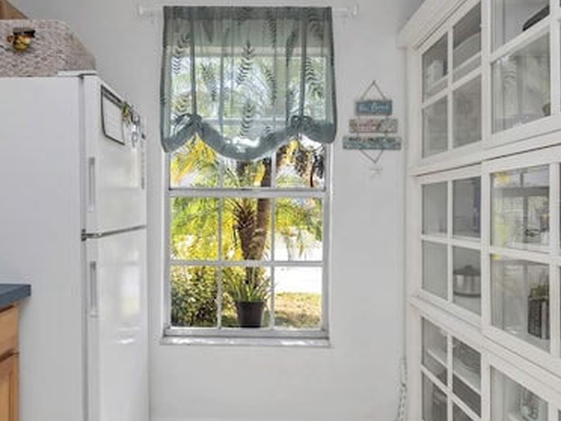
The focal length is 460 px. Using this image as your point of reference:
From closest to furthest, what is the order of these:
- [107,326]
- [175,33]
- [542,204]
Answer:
[542,204]
[107,326]
[175,33]

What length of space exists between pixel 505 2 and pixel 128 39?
1.74 metres

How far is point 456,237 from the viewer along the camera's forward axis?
77.0 inches

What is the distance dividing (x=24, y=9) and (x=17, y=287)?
63.6 inches

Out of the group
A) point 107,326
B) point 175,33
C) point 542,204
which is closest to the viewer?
point 542,204

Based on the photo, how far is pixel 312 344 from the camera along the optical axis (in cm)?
245

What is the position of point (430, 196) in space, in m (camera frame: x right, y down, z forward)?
(0.72, -0.07, 2.30)

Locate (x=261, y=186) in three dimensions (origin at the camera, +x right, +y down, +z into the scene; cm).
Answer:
(-11, -13, 251)

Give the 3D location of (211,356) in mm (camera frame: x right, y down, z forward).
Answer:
(-363, 764, 2416)

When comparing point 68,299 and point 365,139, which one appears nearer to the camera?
point 68,299

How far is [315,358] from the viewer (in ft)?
8.02

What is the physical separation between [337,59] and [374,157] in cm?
55

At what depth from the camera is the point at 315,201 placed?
8.34 feet

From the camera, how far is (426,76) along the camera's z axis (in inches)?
91.1

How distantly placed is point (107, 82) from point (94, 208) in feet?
3.51

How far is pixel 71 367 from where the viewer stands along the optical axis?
1.57 metres

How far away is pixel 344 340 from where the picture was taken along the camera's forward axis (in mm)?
2453

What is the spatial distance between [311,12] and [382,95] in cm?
56

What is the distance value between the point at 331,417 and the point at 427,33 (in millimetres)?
1952

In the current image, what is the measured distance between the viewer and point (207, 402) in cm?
242

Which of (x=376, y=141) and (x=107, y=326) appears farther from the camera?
(x=376, y=141)

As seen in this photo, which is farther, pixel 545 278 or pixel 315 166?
pixel 315 166

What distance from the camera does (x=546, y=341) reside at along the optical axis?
4.42 feet
